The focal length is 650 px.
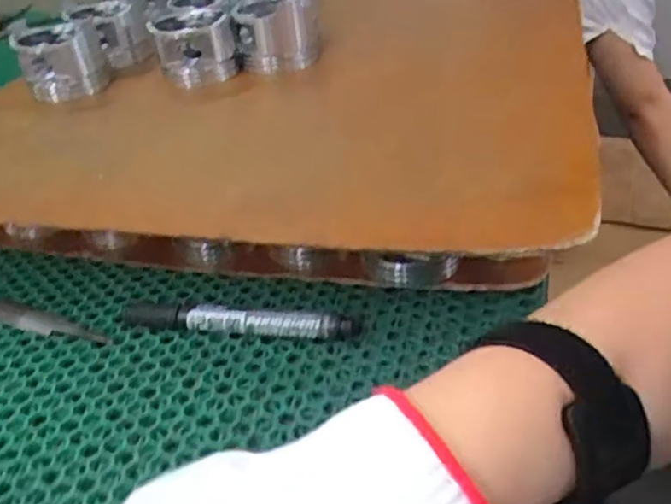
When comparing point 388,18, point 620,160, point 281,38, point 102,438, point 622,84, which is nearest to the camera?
point 102,438

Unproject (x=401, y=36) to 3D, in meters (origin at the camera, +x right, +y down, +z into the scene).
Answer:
(0.098, -0.319, 0.950)

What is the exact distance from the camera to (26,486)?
32.1 centimetres

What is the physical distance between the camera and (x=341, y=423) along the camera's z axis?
0.202 metres

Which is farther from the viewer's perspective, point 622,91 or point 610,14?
point 622,91

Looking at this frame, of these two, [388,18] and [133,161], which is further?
[388,18]

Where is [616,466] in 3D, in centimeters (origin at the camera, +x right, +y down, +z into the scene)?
(8.5, 6.5, 19.9)

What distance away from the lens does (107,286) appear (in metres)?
0.446

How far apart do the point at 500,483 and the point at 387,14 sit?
830mm

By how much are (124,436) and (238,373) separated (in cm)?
6.8

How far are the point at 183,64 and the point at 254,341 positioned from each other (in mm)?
271

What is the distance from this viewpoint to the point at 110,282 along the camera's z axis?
1.470ft

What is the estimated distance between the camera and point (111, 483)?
317mm

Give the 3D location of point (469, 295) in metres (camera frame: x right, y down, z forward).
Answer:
(0.083, 0.026, 0.399)

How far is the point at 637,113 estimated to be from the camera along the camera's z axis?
46.82 inches

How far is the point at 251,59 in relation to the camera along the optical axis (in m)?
0.552

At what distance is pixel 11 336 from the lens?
41.2 cm

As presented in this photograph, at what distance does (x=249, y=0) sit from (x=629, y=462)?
0.491 metres

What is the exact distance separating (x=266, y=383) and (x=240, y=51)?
0.312m

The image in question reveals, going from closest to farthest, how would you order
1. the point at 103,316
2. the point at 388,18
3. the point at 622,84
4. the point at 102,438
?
the point at 102,438 → the point at 103,316 → the point at 388,18 → the point at 622,84

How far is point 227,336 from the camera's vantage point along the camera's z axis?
1.278ft

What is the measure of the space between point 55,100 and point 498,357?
0.477 meters

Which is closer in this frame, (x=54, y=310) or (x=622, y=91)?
(x=54, y=310)
